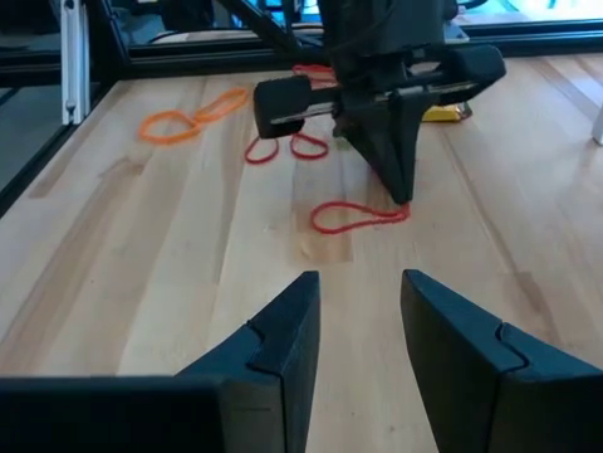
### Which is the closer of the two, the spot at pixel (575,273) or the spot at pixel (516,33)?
spot at pixel (575,273)

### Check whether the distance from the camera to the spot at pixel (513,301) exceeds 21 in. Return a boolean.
false

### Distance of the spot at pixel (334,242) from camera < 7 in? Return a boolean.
false

